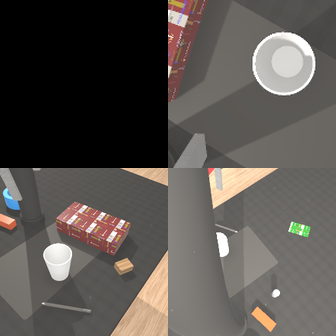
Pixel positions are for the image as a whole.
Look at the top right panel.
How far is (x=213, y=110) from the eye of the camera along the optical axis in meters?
0.47

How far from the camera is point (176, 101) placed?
479 millimetres

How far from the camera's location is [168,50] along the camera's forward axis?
414 millimetres

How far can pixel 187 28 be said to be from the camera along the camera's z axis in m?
0.42

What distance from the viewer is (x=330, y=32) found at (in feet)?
1.40

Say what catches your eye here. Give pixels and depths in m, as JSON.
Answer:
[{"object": "cup", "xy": [283, 63], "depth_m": 0.440}]

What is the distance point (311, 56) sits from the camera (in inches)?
13.76

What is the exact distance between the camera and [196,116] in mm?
476
